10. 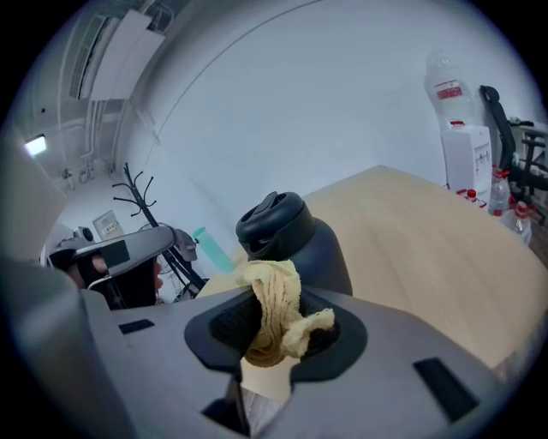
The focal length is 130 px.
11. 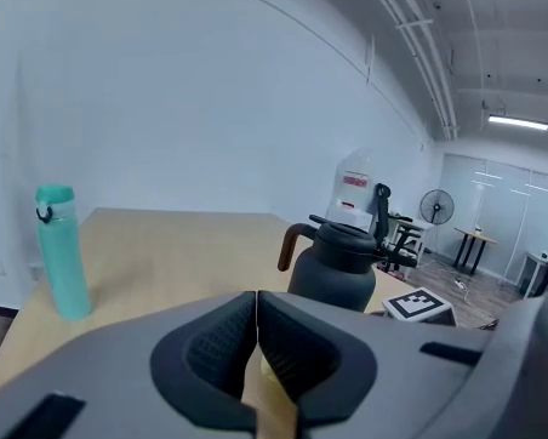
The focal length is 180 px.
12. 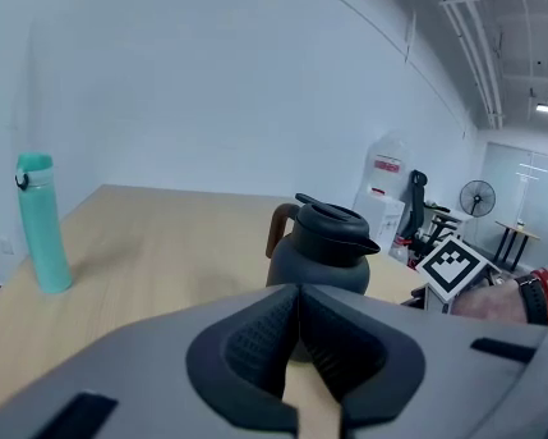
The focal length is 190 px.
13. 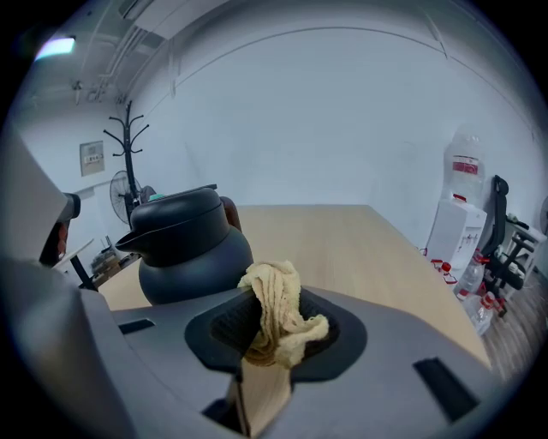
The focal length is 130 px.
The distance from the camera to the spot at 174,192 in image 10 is 142 centimeters.
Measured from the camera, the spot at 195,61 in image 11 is 70 centimeters away.
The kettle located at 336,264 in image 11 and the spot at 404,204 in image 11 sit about 314 centimeters from each other.
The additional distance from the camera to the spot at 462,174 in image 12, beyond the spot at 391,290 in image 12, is 189 centimeters.
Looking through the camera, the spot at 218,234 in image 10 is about 150 centimeters away.
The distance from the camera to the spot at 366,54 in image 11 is 133 centimeters.
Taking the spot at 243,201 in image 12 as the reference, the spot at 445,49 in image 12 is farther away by 24 centimeters.
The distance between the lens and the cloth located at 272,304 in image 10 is 10 centimeters.
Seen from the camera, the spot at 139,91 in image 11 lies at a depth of 61 centimeters.
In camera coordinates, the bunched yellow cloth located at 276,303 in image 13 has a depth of 9 centimeters.
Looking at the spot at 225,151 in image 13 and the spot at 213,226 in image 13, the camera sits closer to the spot at 213,226 in image 13.
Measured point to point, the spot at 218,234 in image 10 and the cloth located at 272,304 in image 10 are 158 centimeters apart.
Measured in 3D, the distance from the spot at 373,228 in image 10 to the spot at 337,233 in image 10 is 12 centimeters.
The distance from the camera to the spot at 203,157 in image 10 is 108 centimeters.
